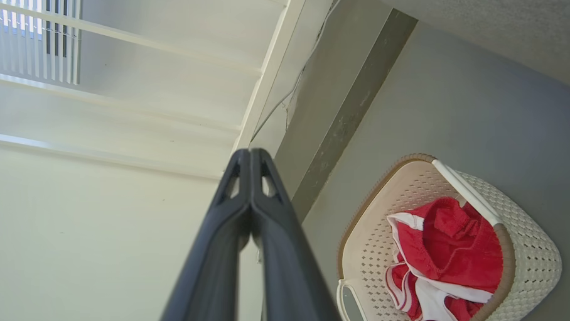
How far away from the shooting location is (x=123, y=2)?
2.462 ft

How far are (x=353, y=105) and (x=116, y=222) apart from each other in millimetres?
804

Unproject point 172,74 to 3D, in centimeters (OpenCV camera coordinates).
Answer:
(-36.7, -28.4, 95.2)

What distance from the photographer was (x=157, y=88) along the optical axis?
0.959 meters

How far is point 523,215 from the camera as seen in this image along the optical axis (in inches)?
17.13

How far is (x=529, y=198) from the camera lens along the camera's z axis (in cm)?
46.2

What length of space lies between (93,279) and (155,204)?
0.285 m

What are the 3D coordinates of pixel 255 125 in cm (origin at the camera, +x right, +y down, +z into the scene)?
(-9.0, -11.0, 94.7)

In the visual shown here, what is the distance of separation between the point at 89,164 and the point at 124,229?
9.47 inches

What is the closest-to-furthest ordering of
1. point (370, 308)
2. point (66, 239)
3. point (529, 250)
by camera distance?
point (529, 250) < point (370, 308) < point (66, 239)

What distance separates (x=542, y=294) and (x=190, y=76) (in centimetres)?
94.0

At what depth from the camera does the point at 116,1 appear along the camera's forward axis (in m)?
0.744

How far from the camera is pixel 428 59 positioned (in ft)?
2.176

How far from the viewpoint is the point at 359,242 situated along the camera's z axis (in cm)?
60.4

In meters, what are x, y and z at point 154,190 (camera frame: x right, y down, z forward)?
(-0.439, 0.104, 0.999)

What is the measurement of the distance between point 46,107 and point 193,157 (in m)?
0.505

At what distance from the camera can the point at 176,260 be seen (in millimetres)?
1001

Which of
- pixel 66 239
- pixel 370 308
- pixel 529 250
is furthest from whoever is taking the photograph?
pixel 66 239

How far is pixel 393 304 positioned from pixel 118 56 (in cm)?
96.4

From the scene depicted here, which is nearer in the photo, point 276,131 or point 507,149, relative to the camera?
point 507,149

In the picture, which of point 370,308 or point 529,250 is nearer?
point 529,250

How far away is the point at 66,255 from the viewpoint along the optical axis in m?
0.861

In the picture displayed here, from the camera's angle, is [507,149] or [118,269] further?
[118,269]
